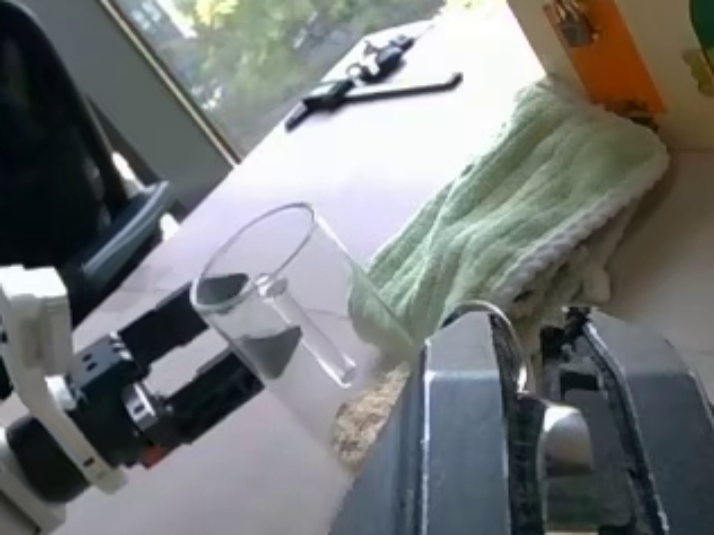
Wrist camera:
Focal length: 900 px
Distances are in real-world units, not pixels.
dist the point at (299, 132) to the point at (599, 217):
18.7 in
the point at (306, 362) depth from viewpoint:
14.8 in
depth order the point at (708, 317) vs the point at (152, 204) - farther:
The point at (152, 204)
camera proximity the point at (654, 256) vs the point at (299, 132):
The point at (654, 256)
the point at (597, 509) depth:
2.6 in
